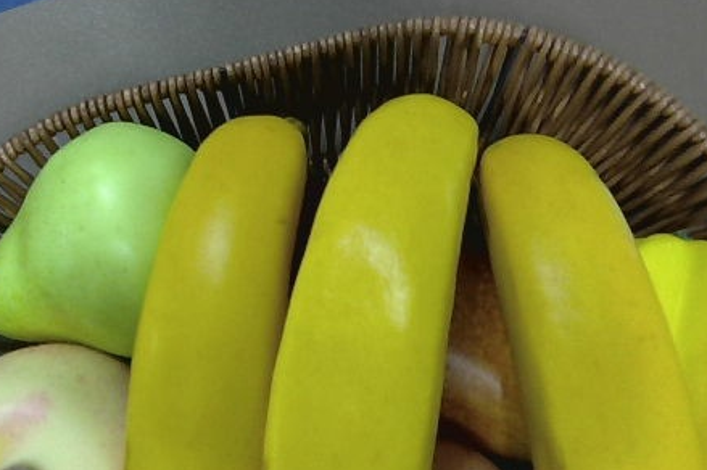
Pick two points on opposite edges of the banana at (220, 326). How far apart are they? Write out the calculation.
Physical size ~ 3.3 cm
Endpoints: (142, 314), (279, 335)
Apparent size = sqrt((279 - 142)**2 + (335 - 314)**2) = 139 px
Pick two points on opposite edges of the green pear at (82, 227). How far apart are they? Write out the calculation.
Physical size ~ 7.0 cm
Endpoints: (47, 340), (115, 122)
Apparent size = sqrt((115 - 47)**2 + (340 - 122)**2) = 228 px
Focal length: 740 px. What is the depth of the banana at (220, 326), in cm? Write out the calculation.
Distance from the camera = focal length * physical size / apparent size = 740 * 3.3 / 139 = 17.6 cm
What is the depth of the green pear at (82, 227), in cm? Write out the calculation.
Distance from the camera = focal length * physical size / apparent size = 740 * 7.0 / 228 = 22.7 cm
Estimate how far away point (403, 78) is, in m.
0.265
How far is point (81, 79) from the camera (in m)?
0.304
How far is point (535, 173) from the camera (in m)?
0.178
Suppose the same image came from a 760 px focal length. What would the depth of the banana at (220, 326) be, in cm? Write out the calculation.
Distance from the camera = focal length * physical size / apparent size = 760 * 3.3 / 139 = 18.0 cm
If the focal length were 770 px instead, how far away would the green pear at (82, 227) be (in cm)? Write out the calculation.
Distance from the camera = focal length * physical size / apparent size = 770 * 7.0 / 228 = 23.6 cm
